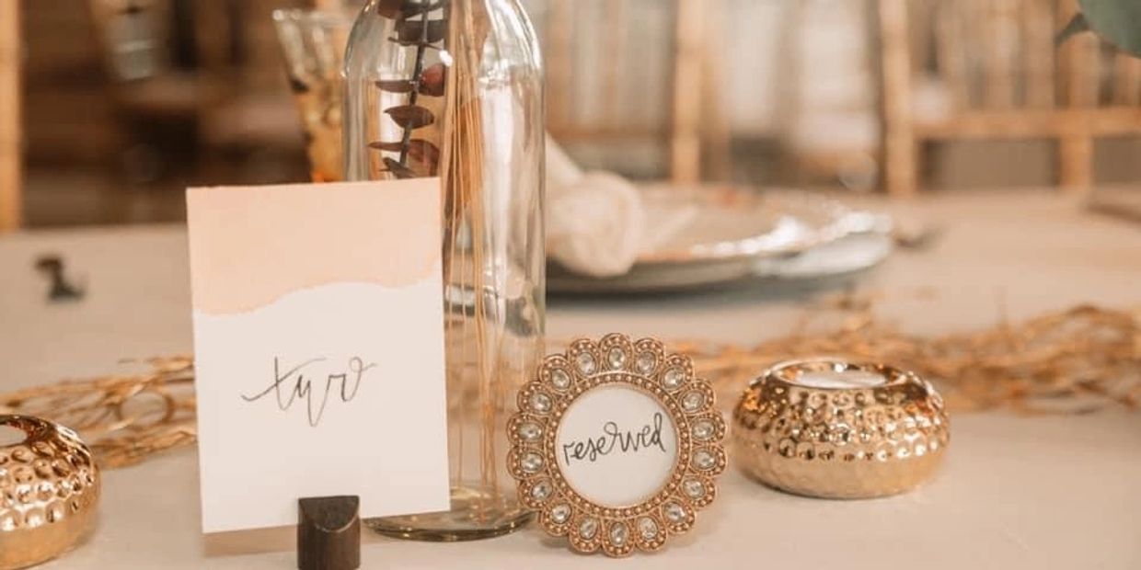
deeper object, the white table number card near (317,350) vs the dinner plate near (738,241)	The dinner plate
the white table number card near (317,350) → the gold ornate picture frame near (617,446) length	0.13 m
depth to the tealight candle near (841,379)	1.04 m
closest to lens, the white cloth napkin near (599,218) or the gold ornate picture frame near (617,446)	The gold ornate picture frame
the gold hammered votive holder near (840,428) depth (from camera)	1.00 m
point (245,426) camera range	0.91 m
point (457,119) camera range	0.95 m
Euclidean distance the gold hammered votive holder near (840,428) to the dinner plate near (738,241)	0.54 m
